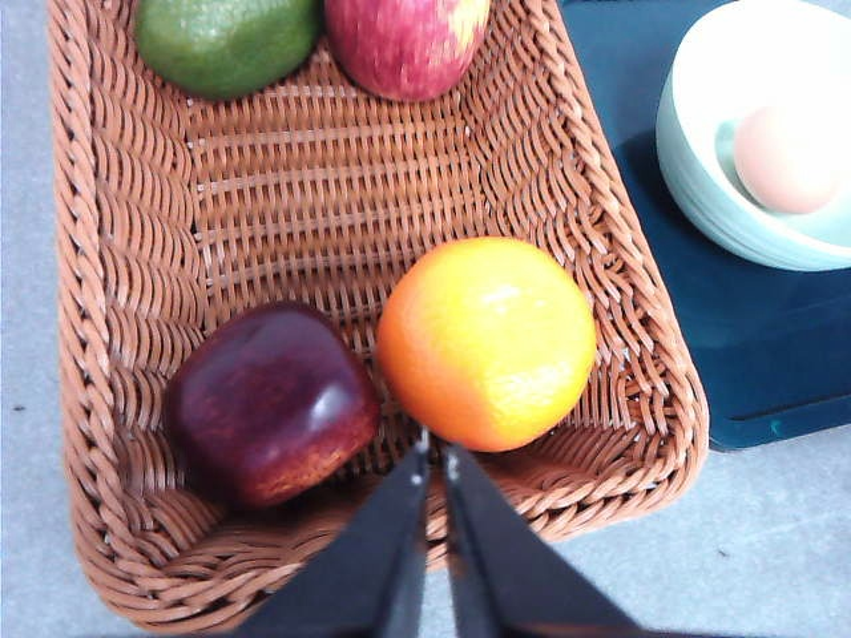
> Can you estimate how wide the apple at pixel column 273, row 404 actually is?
0.060 meters
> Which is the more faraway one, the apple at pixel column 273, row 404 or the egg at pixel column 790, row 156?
the egg
